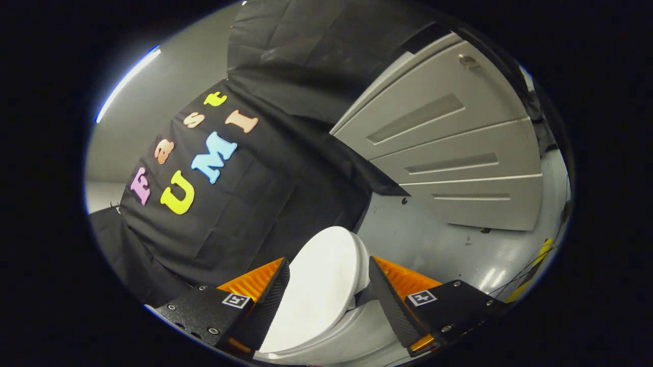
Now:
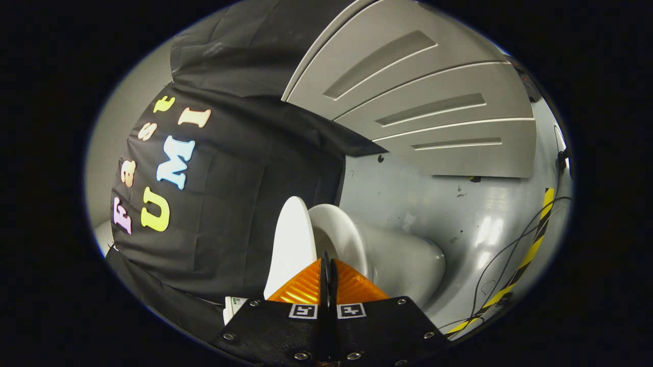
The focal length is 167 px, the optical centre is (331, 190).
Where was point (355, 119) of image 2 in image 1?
[388, 163]
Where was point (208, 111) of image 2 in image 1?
[255, 119]
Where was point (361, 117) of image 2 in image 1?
[393, 163]
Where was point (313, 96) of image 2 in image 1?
[357, 137]
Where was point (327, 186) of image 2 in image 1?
[348, 218]
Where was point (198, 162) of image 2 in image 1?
[235, 164]
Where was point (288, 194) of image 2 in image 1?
[310, 217]
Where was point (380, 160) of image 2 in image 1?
[404, 202]
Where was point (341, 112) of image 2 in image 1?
[377, 155]
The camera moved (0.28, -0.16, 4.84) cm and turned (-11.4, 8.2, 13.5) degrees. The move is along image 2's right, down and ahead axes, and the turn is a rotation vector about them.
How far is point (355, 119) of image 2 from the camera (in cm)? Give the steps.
In image 1: (388, 163)
Lens distortion: too large to triangulate
Depth by eye ~ 30.0 cm
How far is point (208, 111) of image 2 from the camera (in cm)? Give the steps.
In image 1: (255, 119)
Lens distortion: too large to triangulate
Depth by eye ~ 86.5 cm
